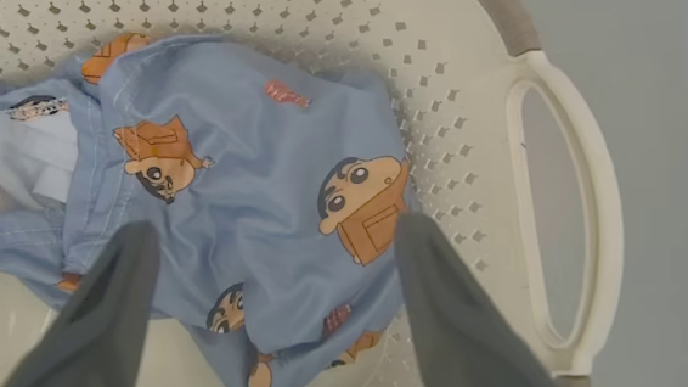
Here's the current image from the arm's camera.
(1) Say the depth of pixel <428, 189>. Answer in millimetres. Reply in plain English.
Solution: In camera coordinates, pixel <428, 189> has a depth of 287 mm.
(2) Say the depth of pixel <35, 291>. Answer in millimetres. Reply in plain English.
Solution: In camera coordinates, pixel <35, 291> has a depth of 276 mm.
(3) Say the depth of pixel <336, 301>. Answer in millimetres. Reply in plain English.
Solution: In camera coordinates, pixel <336, 301> has a depth of 271 mm.
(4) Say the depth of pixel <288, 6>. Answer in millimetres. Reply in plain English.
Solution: In camera coordinates, pixel <288, 6> has a depth of 247 mm.
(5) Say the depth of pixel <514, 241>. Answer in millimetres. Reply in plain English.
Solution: In camera coordinates, pixel <514, 241> has a depth of 235 mm.
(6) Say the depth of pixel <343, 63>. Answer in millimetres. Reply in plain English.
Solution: In camera coordinates, pixel <343, 63> has a depth of 286 mm.
